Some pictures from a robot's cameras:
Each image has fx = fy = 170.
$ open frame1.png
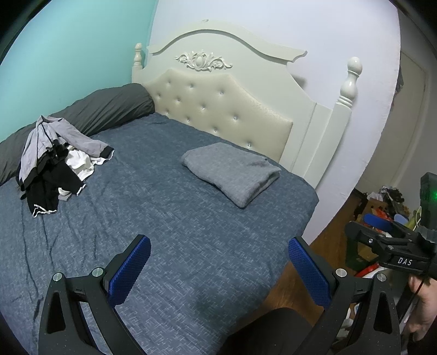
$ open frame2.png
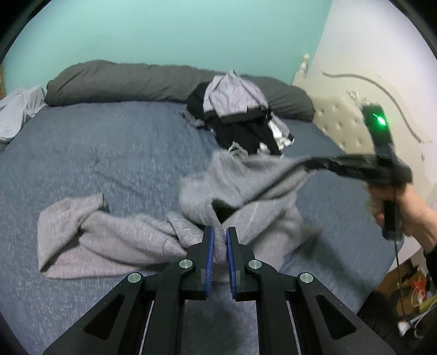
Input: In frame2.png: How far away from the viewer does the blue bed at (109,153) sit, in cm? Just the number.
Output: 42.5
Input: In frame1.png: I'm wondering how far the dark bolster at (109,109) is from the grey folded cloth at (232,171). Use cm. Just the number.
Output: 81.4
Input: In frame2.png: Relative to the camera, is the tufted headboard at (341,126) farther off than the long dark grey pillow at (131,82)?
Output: Yep
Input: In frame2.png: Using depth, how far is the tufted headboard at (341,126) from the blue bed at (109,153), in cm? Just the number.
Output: 129.0
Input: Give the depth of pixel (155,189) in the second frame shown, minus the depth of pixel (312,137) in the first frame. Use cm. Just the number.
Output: -17.7
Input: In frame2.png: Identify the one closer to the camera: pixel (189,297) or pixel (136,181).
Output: pixel (189,297)
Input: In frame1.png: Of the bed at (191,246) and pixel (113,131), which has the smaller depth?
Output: bed at (191,246)
